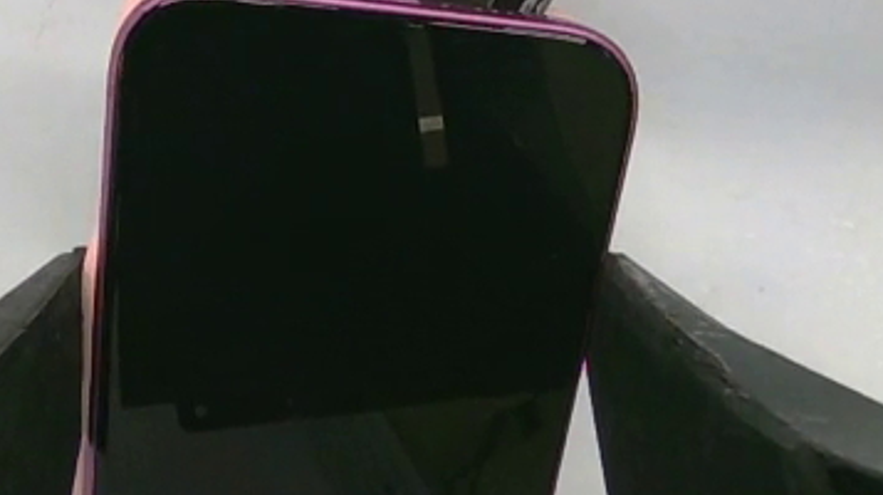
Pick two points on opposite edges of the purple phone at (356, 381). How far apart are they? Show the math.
Actual span ≈ 6.9 cm
Edges: (93, 359), (571, 399)
Apparent span = √((571 − 93)² + (399 − 359)²) = 480 px
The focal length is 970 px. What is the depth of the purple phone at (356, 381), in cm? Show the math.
Depth = focal length × actual span ÷ apparent span = 970 × 6.9 ÷ 480 = 13.9 cm
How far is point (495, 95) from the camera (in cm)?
13.1
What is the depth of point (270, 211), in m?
0.13
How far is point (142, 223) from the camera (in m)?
0.13
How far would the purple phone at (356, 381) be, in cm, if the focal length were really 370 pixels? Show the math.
Depth = focal length × actual span ÷ apparent span = 370 × 6.9 ÷ 480 = 5.3 cm
